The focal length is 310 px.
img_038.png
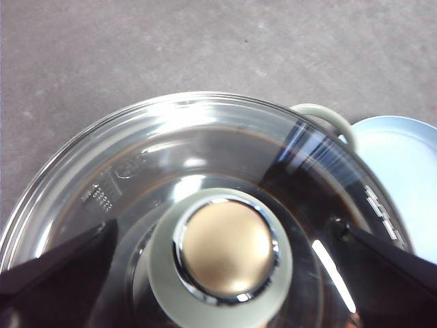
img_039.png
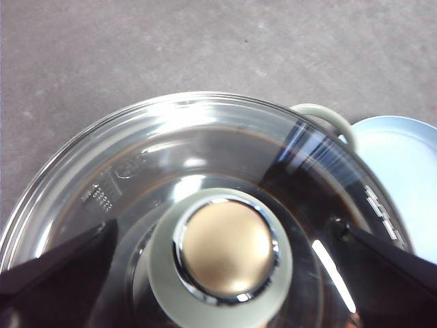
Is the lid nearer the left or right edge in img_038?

right

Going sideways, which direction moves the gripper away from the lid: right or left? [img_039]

left

